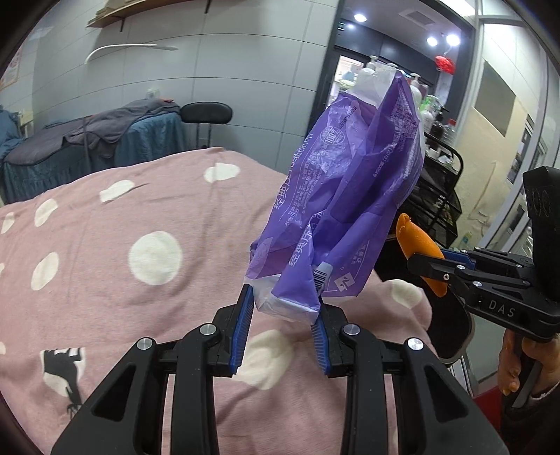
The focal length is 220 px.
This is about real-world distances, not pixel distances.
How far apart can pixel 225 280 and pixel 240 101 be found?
118.7cm

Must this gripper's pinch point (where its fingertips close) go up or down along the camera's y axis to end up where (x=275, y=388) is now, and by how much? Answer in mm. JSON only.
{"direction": "down", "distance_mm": 89}

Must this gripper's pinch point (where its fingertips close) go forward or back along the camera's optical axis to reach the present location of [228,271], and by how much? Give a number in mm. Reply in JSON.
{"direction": "forward", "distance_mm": 119}

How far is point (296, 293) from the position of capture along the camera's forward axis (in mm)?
88

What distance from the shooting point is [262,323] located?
0.662ft

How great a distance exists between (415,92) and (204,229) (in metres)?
0.806

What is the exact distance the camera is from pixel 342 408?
11.9 centimetres

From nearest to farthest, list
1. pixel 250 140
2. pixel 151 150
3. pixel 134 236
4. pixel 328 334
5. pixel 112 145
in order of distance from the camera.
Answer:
pixel 328 334 → pixel 134 236 → pixel 112 145 → pixel 151 150 → pixel 250 140

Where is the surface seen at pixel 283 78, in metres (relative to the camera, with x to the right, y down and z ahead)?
(0.013, -0.880, 0.976)

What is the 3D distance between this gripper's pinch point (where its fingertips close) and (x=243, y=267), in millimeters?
131

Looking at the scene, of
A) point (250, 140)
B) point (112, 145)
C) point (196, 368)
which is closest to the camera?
point (196, 368)

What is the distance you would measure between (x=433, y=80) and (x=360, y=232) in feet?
17.380

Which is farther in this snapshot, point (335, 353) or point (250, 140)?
point (250, 140)

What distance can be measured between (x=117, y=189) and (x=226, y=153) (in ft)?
0.751

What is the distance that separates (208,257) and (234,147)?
3.862 feet

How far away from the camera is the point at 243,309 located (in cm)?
9.3

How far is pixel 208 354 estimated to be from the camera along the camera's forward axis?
2.59 inches

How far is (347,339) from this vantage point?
70mm

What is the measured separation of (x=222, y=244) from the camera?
26.2 centimetres

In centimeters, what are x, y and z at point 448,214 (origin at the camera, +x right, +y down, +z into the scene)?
(59.1, -7.1, 58.5)

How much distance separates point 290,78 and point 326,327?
128.0 cm

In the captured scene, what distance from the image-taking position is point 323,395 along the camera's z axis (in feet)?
0.430

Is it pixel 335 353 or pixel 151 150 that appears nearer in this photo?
pixel 335 353

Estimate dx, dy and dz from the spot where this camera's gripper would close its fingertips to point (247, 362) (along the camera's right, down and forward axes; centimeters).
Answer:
(-3.0, 8.0, 3.7)

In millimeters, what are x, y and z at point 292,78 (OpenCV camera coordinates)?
(66, -876, 974)

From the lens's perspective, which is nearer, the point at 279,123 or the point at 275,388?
the point at 275,388

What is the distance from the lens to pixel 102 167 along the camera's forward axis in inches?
23.69
